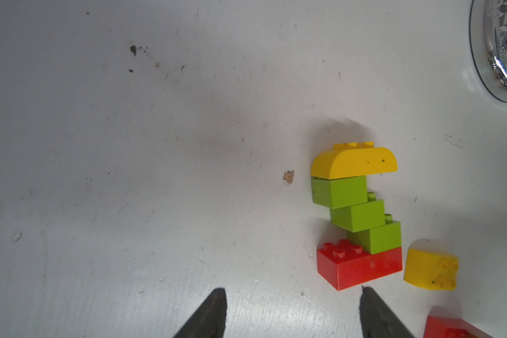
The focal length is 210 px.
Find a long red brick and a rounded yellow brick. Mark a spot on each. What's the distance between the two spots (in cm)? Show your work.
Long red brick: pixel (359, 267), depth ≈ 16.7 cm
Rounded yellow brick: pixel (354, 163), depth ≈ 16.4 cm
Offset in the image plane ≈ 7.6 cm
Depth offset = 16.7 − 16.4 = 0.3 cm
Distance = √(offset in the image plane² + depth offset²) = √(7.6² + 0.3²) = 7.6 cm
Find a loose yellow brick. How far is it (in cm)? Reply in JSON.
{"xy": [431, 269], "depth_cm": 21.4}
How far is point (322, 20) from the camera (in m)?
0.191
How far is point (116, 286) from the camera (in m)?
0.139
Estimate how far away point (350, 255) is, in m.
0.171
